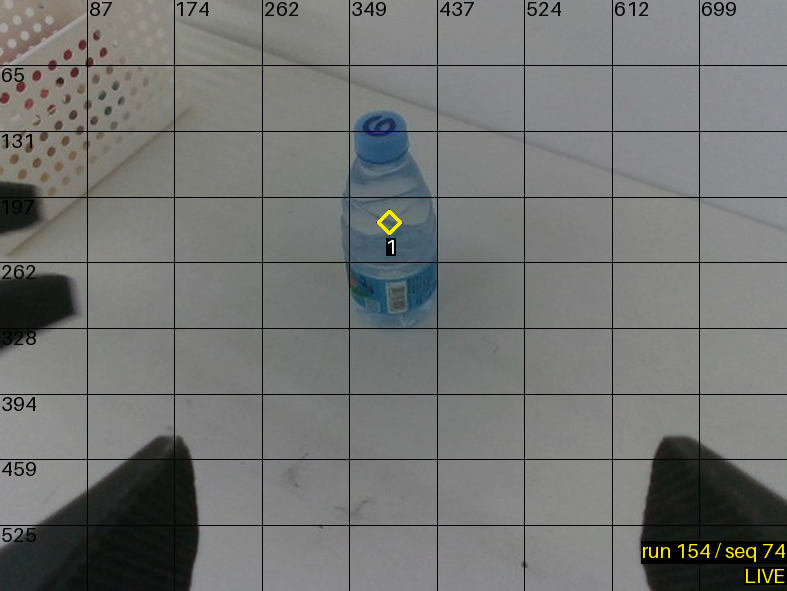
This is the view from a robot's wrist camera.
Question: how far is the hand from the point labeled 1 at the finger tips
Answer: 348 millimeters

